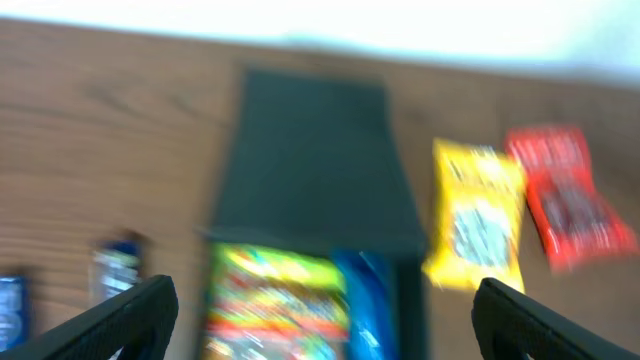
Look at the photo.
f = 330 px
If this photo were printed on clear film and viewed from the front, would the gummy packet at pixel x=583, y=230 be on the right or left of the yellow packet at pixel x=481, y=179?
right
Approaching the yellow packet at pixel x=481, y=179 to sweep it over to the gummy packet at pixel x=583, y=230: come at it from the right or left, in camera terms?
left
